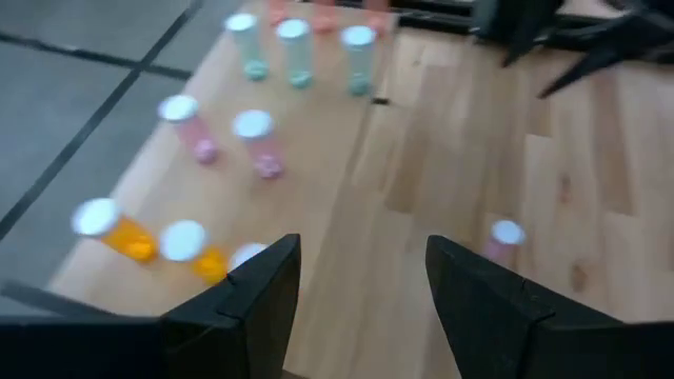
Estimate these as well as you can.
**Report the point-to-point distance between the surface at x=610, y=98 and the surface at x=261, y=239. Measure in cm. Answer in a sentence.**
The distance from the surface at x=610, y=98 to the surface at x=261, y=239 is 57.3 centimetres.

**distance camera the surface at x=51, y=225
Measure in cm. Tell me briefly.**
The scene depth at the surface at x=51, y=225 is 139.8 centimetres.

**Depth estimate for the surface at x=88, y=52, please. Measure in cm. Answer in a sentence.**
From the viewpoint of this photo, the surface at x=88, y=52 is 194.5 centimetres away.

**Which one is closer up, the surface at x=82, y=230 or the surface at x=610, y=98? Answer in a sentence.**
The nearer to the camera, of the surface at x=82, y=230 and the surface at x=610, y=98, is the surface at x=82, y=230.

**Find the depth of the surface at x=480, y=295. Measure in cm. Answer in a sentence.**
Relative to the camera, the surface at x=480, y=295 sits at a depth of 7.4 centimetres.

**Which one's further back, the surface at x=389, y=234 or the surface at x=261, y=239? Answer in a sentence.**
When the surface at x=389, y=234 and the surface at x=261, y=239 are compared by camera distance, the farther is the surface at x=389, y=234.

